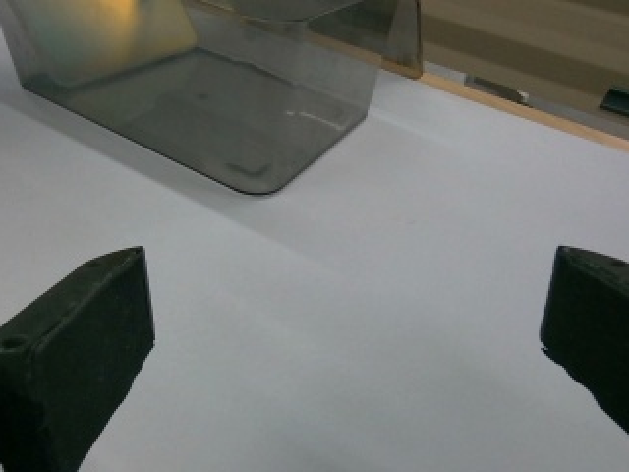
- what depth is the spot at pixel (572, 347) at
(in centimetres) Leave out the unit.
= 8.7
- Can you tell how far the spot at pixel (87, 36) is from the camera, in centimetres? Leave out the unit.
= 23.9
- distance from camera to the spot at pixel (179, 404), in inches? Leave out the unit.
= 6.0
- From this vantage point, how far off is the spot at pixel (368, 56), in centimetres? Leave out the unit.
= 28.4
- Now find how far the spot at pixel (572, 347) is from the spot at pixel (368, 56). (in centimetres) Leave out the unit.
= 24.3
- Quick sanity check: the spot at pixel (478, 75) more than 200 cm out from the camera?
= nope
